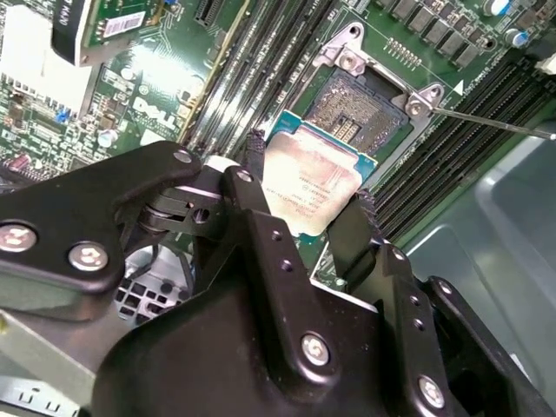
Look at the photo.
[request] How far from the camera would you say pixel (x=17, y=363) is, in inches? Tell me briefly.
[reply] Seen from the camera, pixel (x=17, y=363) lies at a depth of 2.5 in.
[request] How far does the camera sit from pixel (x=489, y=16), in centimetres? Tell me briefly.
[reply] From where the picture was taken, pixel (x=489, y=16) is about 16.6 cm away.
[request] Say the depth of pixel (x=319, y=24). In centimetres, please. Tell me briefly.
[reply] From where the picture was taken, pixel (x=319, y=24) is about 17.1 cm away.
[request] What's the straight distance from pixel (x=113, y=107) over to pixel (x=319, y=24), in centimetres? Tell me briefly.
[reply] As the crow flies, pixel (x=113, y=107) to pixel (x=319, y=24) is 12.6 cm.
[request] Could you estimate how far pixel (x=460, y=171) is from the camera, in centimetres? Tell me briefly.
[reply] From where the picture was taken, pixel (x=460, y=171) is about 21.0 cm away.
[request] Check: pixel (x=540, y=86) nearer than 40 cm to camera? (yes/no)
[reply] Yes.
